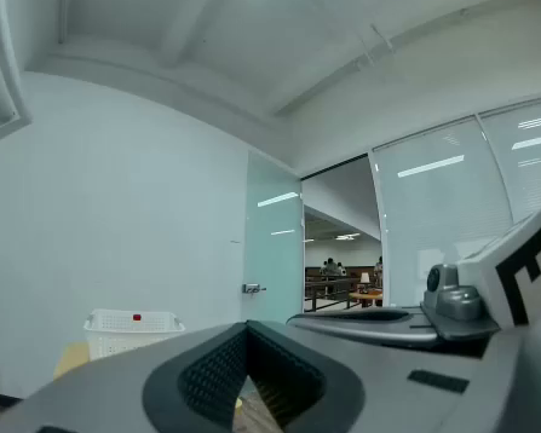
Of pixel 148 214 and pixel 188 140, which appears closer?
pixel 148 214

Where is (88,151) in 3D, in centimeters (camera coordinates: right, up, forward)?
(-125.6, 49.3, 89.9)

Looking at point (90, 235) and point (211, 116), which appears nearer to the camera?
point (90, 235)

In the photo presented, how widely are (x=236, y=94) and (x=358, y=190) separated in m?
3.12

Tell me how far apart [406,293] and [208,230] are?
180.7 centimetres

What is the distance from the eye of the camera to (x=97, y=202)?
910 mm

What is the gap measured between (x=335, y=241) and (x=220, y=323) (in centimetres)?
359.3

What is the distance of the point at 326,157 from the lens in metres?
2.40

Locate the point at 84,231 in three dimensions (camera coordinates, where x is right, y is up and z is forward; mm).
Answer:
(-1180, -76, 820)

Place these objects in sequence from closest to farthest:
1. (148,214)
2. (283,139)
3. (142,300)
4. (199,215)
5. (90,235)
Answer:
(90,235), (142,300), (148,214), (199,215), (283,139)

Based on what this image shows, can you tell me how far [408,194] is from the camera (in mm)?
1528

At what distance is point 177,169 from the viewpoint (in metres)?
1.37

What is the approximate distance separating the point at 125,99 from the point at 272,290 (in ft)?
7.33

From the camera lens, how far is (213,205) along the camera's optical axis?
1551 mm

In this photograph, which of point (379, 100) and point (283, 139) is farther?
point (283, 139)

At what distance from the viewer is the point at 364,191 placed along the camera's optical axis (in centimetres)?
401.0

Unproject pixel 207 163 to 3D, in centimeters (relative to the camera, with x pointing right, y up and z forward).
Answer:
(-56.7, 49.1, 158.9)

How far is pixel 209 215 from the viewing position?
150.5 centimetres

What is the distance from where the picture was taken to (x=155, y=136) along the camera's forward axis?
4.202 feet

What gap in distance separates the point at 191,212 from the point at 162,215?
24.0cm

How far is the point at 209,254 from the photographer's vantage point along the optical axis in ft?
4.71

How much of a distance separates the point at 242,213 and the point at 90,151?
138.0cm

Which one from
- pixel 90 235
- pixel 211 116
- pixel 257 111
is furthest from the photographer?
pixel 257 111
